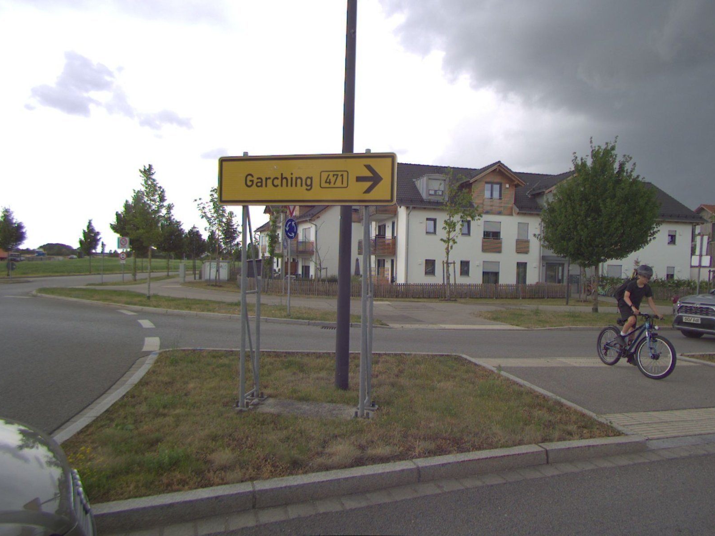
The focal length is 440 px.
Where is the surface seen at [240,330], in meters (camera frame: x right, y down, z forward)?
(-2.54, 1.31, 9.53)

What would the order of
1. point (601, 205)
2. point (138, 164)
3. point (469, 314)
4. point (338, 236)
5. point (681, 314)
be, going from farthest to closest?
1. point (338, 236)
2. point (138, 164)
3. point (601, 205)
4. point (469, 314)
5. point (681, 314)

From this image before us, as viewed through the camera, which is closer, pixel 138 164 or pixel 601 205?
pixel 601 205

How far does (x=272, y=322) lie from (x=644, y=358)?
25.9 ft

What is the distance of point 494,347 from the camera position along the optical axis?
8468 millimetres

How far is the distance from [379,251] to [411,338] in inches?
1101

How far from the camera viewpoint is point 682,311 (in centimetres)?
1081

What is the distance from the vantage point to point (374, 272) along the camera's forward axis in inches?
1312

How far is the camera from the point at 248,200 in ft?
14.0

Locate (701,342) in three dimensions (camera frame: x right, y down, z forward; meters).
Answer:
(7.76, 1.62, 9.91)

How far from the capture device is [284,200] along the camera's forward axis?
4.17 meters

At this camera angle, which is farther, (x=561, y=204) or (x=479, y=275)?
(x=479, y=275)

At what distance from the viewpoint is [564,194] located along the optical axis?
18.3 meters

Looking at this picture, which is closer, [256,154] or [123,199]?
[256,154]

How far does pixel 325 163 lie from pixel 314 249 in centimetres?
882

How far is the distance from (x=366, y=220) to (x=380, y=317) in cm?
3062

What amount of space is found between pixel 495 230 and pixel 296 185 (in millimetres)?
31113

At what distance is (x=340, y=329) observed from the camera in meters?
10.2

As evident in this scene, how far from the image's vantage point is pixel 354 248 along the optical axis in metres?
44.1

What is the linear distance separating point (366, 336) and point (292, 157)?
5811mm

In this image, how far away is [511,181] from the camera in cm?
3327

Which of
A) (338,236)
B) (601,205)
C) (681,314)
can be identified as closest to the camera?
(681,314)

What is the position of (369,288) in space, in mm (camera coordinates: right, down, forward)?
(724, 1230, 27000)
